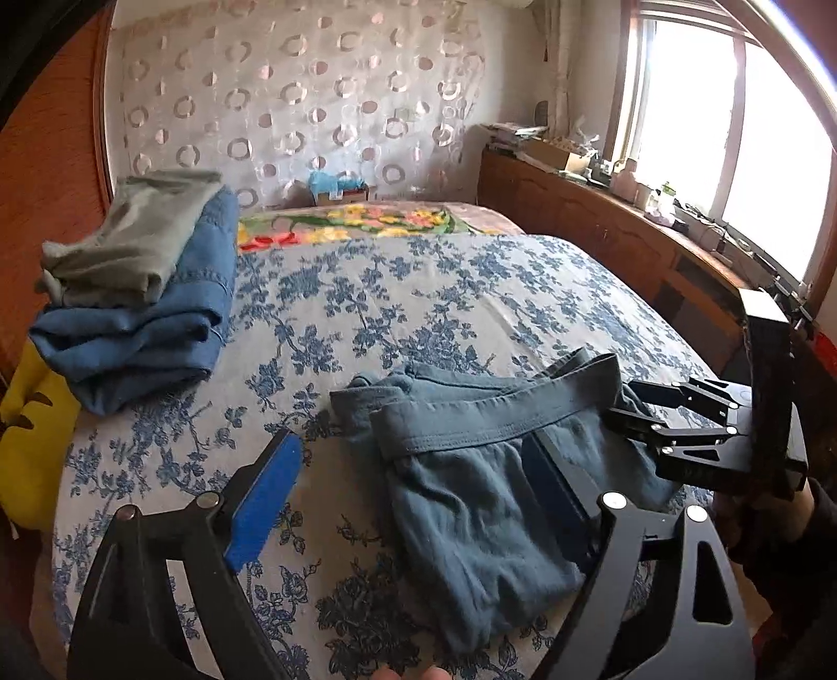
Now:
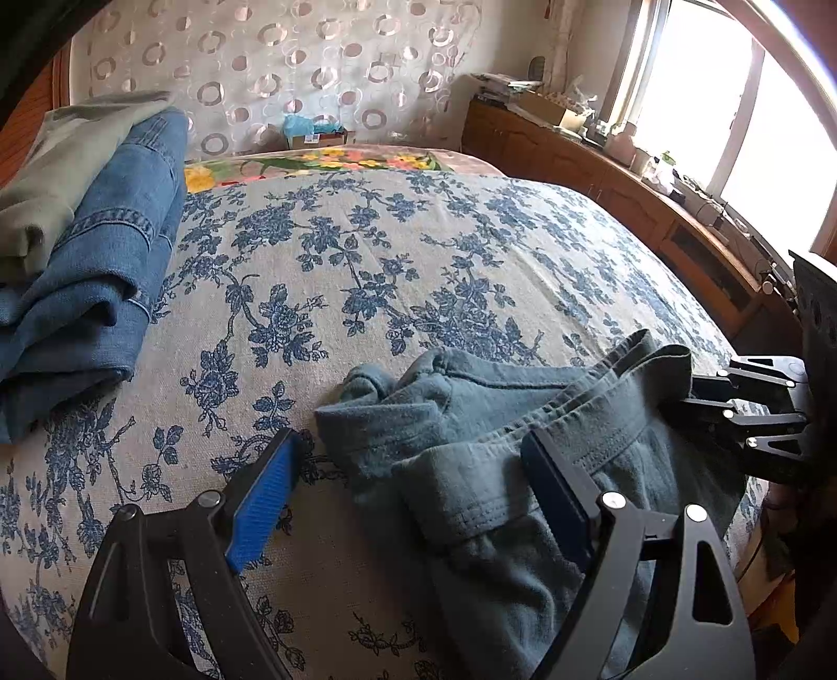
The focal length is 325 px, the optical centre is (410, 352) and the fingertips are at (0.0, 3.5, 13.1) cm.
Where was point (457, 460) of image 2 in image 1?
[401, 410]
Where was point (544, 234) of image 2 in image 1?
[516, 281]
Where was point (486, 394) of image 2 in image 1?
[441, 388]
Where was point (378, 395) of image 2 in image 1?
[369, 388]
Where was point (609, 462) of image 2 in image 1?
[526, 433]
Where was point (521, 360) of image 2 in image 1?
[473, 373]
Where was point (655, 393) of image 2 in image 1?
[588, 396]
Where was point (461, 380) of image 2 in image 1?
[424, 380]
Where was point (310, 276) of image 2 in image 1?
[332, 320]
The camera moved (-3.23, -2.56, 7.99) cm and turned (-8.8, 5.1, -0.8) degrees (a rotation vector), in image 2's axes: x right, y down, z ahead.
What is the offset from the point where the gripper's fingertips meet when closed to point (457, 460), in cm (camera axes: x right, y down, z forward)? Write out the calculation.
In image 1: (401, 410)
Lens distortion: small
Without the rotation = (401, 410) rotated by (8.8, -5.1, 0.8) degrees = (372, 359)
Shift in y = 359 - 460 = -101 px
Pixels from centre = 359 - 352 = 7 px
Depth = (focal length × move down - pixels from centre × move ahead) / shift = (325 × (-2.56) - 7 × 7.99) / (-101) = (-832 - 55.93) / (-101) = -887.93 / (-101) = 8.8 cm
Right of the camera ≈ 1.3 cm
Down from the camera ≈ 3.1 cm
Offset = (right, down, depth) - fingertips = (1.3, 3.1, 8.8) - (0.0, 3.5, 13.1) = (1.3, -0.4, -4.3) cm
If I closed now, would that point be between the fingertips? maybe
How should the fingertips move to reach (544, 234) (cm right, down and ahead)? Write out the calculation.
In image 1: (516, 281)
Lens distortion: too large to triangulate
Depth ≈ 26.9 cm
Right of the camera ≈ 12.5 cm
Down from the camera ≈ -11.0 cm
Offset = (right, down, depth) - fingertips = (12.5, -11.0, 26.9) - (0.0, 3.5, 13.1) = (12.5, -14.5, 13.8) cm
If I closed now, would that point be between the fingertips? no
